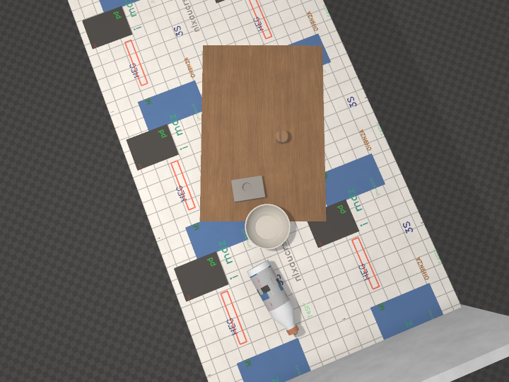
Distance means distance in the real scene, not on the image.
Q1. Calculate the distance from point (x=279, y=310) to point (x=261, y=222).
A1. approx. 23.2 centimeters

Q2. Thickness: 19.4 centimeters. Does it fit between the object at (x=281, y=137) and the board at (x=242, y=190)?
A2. no

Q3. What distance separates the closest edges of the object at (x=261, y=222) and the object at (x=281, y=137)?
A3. approx. 17.2 centimeters

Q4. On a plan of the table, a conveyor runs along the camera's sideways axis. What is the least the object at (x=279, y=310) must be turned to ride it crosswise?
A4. approx. 30 deg

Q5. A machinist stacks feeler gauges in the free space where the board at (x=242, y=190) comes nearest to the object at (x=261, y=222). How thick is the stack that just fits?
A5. approx. 2.7 centimeters

